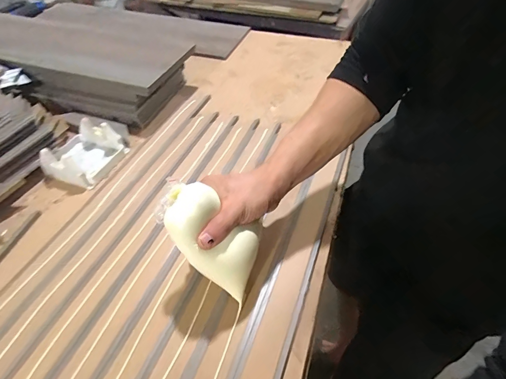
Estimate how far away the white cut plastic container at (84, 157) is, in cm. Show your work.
Opposite edges: (53, 178), (108, 123)
True size ≈ 13.6 cm
Size in the image = √((108 − 53)² + (178 − 123)²) = 78 px
Focal length ≈ 320 px
Depth = focal length × true size ÷ size in the image = 320 × 13.6 ÷ 78 = 55.8 cm
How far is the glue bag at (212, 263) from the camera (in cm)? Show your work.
Opposite edges: (160, 200), (253, 265)
True size ≈ 12.5 cm
Size in the image = √((253 − 160)² + (265 − 200)²) = 113 px
Depth = focal length × true size ÷ size in the image = 320 × 12.5 ÷ 113 = 35.4 cm
